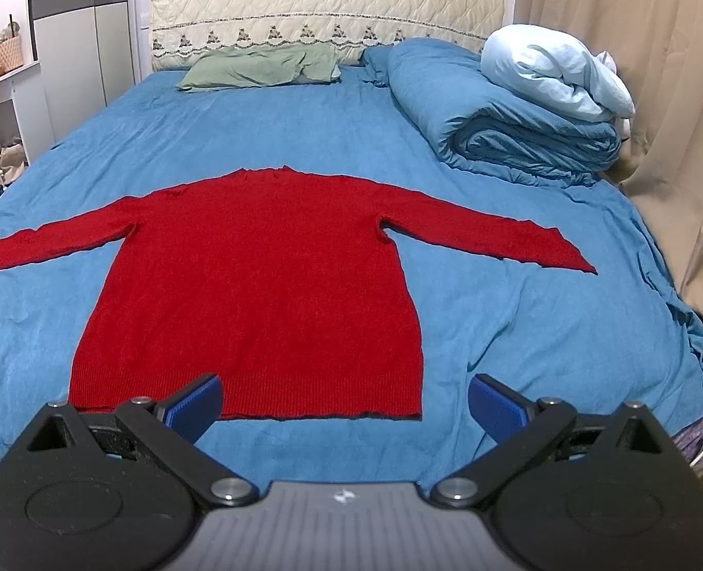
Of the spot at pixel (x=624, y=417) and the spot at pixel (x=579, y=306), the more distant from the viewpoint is the spot at pixel (x=579, y=306).
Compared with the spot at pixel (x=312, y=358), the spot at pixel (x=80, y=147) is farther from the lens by 45.9 centimetres.
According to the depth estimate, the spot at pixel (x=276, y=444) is 35.6 centimetres from the camera.
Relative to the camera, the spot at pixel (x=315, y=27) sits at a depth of 162.0 centimetres.
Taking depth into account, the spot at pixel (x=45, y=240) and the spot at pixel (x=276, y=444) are 60.5 centimetres apart.
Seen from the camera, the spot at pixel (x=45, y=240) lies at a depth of 56.4 centimetres.
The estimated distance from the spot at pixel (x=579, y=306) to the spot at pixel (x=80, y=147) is 131.1 centimetres.
